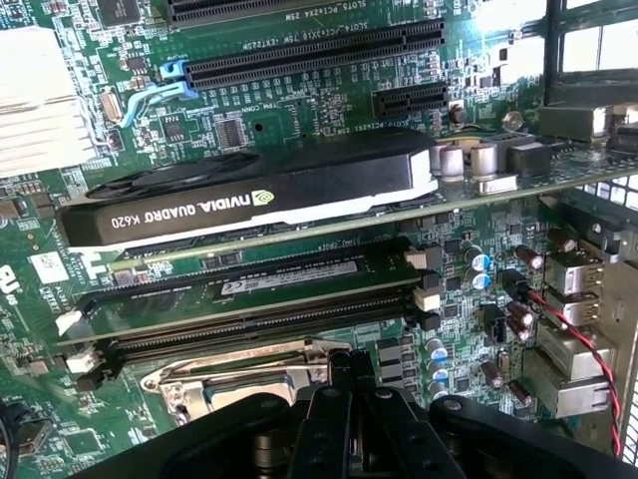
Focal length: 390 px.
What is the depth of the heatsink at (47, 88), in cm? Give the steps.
True size ≈ 4.5 cm
Edges: (47, 29), (47, 169)
Apparent size = 169 − 29 = 140 px
Depth = focal length × true size / apparent size = 390 × 4.5 / 140 = 12.5 cm
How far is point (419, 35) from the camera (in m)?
0.132
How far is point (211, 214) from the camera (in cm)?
8.7
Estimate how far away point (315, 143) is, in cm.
13.4
